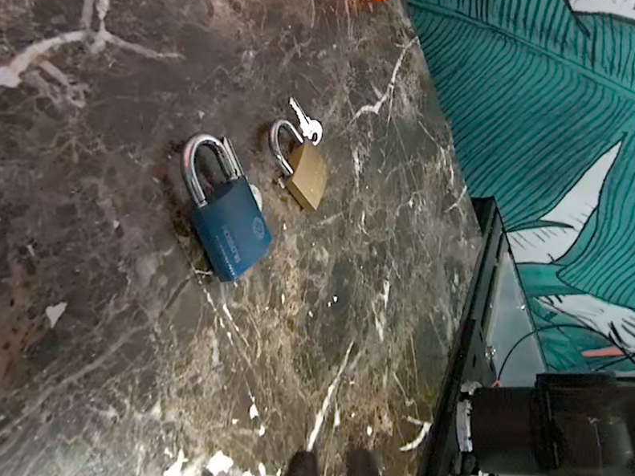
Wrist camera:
depth reading for the brass padlock at (x=307, y=177):
31.7 cm
depth reading for the key at (x=307, y=123):
33.2 cm
depth reading for the blue padlock at (x=230, y=223):
24.9 cm
depth reading for point (x=257, y=67):
30.4 cm
depth reading for point (x=577, y=105):
60.0 cm
depth reading for point (x=239, y=190):
25.7 cm
point (x=291, y=65) distance to camera:
33.6 cm
